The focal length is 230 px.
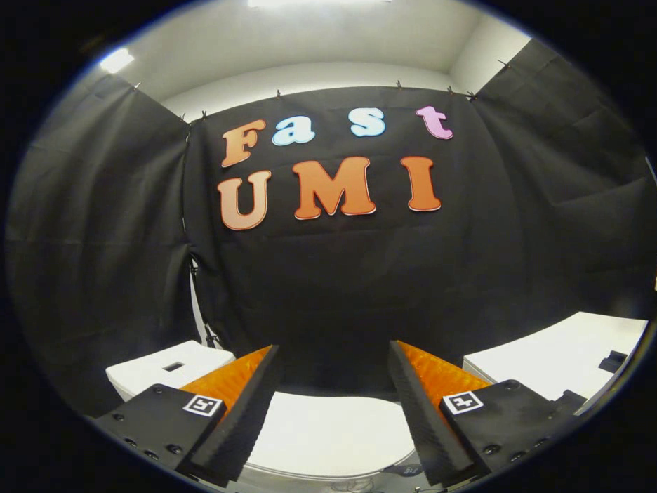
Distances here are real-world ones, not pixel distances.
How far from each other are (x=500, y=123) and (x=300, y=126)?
3.964ft

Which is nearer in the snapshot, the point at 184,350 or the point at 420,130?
the point at 184,350

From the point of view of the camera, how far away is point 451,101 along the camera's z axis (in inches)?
39.80

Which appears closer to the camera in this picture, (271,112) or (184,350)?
(184,350)

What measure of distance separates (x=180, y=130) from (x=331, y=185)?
1169 mm

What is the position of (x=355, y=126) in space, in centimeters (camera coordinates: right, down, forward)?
(13.6, -74.0, 106.8)

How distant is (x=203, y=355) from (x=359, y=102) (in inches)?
59.84

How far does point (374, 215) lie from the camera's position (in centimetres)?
103.8

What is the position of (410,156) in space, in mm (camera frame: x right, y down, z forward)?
(406, -528, 1030)

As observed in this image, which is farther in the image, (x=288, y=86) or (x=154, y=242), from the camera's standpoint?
(x=288, y=86)

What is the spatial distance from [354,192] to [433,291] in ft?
2.155

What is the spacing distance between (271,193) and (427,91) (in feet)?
4.018

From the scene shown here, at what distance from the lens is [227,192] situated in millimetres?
1173

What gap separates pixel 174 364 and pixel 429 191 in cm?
126.6

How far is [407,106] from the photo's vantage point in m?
1.045

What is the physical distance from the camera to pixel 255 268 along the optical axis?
1.137 meters

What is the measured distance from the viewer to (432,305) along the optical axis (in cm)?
99.2

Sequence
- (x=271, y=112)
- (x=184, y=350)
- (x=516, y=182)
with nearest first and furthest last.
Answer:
1. (x=184, y=350)
2. (x=516, y=182)
3. (x=271, y=112)

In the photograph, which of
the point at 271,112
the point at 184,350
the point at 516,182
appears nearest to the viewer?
the point at 184,350

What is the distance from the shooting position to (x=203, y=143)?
119.7 centimetres

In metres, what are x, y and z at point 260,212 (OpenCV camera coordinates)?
(-0.344, -0.200, 1.124)

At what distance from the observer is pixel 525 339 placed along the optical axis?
1.396ft

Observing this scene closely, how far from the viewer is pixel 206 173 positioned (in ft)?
3.932
